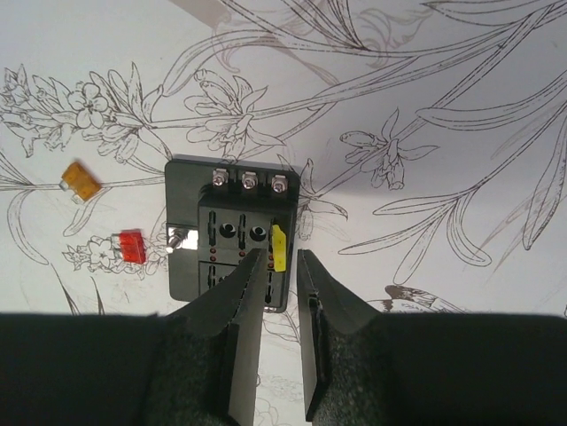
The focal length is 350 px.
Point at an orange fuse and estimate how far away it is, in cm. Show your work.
Pixel: (77, 179)
Edge pixels: (65, 171), (91, 196)
Span in the image = √((91 − 65)² + (196 − 171)²) = 36 px
Physical span ≈ 1.9 cm
Depth = focal length × physical span ÷ span in the image = 350 × 1.9 ÷ 36 = 18.5 cm
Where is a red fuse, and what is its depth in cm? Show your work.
Pixel: (128, 248)
Edge pixels: (125, 232), (131, 262)
Span in the image = √((131 − 125)² + (262 − 232)²) = 31 px
Physical span ≈ 1.9 cm
Depth = focal length × physical span ÷ span in the image = 350 × 1.9 ÷ 31 = 21.5 cm
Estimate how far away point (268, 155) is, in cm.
17.8
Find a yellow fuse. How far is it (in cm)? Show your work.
Pixel: (278, 237)
Edge pixels: (279, 225), (279, 272)
Span in the image = 272 − 225 = 47 px
Physical span ≈ 2.4 cm
Depth = focal length × physical span ÷ span in the image = 350 × 2.4 ÷ 47 = 17.9 cm
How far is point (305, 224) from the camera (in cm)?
19.0
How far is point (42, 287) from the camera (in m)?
0.223
